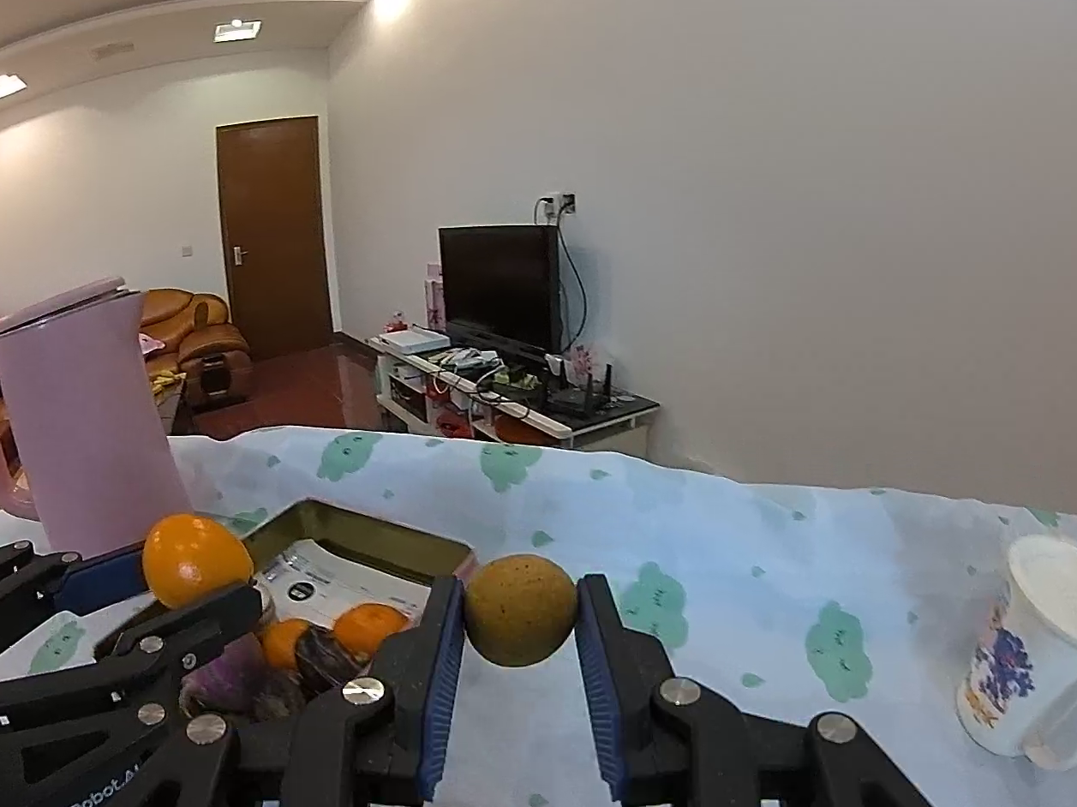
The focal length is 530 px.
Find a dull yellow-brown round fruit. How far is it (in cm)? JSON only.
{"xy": [520, 600], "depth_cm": 11.0}
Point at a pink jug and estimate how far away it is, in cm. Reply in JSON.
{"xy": [97, 462], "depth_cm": 28.6}
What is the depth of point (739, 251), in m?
1.229
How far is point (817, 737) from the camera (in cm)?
6.1
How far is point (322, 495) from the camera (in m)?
0.393
